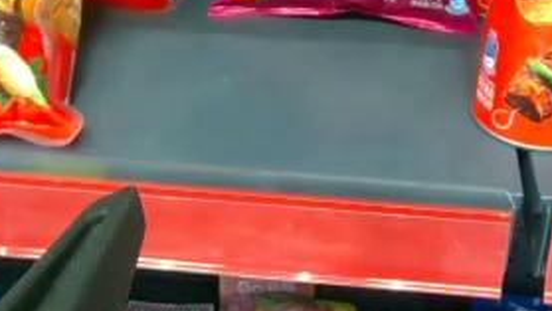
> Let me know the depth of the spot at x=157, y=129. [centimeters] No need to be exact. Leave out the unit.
34
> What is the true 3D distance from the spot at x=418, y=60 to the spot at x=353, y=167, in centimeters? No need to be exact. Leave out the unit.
11
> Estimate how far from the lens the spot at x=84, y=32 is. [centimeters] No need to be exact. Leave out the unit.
43
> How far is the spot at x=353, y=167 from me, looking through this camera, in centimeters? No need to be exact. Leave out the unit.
30
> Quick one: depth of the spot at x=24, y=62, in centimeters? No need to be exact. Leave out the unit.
34
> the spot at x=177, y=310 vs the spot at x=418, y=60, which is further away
spot at x=177, y=310
